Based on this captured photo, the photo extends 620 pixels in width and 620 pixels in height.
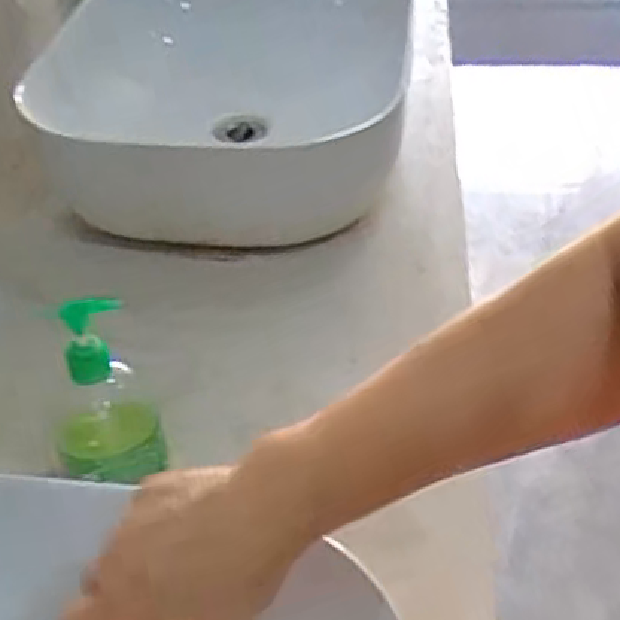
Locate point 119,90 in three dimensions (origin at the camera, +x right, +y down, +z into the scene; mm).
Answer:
(-236, -272, 1107)

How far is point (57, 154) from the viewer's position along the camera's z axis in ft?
2.61

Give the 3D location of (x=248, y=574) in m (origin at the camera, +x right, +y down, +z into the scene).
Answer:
(-0.028, 0.121, 0.391)

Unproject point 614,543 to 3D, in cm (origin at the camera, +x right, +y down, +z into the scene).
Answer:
(50.4, 38.6, 143.2)

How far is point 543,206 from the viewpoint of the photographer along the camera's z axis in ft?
7.16

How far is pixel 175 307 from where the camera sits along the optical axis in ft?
2.70

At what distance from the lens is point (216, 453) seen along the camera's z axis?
2.376ft

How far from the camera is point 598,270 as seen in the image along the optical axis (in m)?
0.37

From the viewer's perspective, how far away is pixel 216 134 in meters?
1.07

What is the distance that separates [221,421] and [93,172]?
262mm

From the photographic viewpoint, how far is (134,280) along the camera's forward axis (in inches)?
33.71

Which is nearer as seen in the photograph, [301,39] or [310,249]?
[310,249]

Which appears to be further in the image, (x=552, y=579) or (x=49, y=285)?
(x=552, y=579)

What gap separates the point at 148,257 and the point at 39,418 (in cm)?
21.8

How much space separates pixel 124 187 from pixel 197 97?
0.37 meters

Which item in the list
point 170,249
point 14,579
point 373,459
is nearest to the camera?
point 373,459

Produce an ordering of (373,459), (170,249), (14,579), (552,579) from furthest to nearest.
(552,579) → (170,249) → (14,579) → (373,459)

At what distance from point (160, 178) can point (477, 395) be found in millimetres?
519

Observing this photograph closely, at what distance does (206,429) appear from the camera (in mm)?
730

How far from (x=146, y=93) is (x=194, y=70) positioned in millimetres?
69

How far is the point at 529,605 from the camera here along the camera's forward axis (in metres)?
1.39

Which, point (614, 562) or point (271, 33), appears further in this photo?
point (614, 562)

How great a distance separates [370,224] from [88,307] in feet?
1.35
